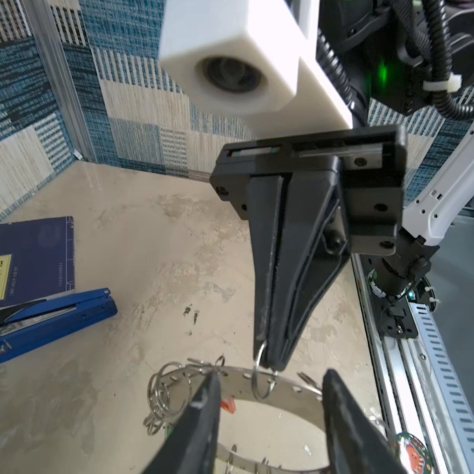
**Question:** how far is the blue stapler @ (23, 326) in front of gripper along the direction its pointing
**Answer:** Moving straight along its axis, the tool tip reaches the level of the blue stapler @ (23, 326) after 21.3 centimetres.

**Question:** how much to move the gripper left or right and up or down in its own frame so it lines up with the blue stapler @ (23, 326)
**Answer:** To line the gripper up with the blue stapler @ (23, 326) in its own frame, it should move 33.5 centimetres to the left and 18.9 centimetres down.

